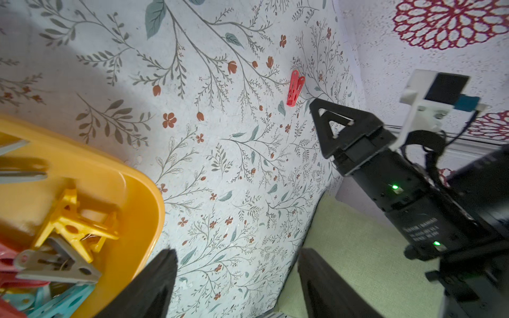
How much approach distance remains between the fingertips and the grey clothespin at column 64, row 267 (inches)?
1.5
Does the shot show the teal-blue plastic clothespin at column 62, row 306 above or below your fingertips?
below
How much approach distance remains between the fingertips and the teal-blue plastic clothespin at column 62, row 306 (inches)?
1.0
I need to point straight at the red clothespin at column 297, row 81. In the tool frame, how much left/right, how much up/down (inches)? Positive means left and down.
[-4.1, -2.3]
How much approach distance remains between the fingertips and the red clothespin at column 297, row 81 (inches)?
11.5
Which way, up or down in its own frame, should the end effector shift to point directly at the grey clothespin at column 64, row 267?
down
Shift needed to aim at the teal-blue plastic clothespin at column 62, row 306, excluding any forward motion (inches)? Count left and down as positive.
[6.5, 3.9]
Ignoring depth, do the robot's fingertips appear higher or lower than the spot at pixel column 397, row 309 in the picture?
higher
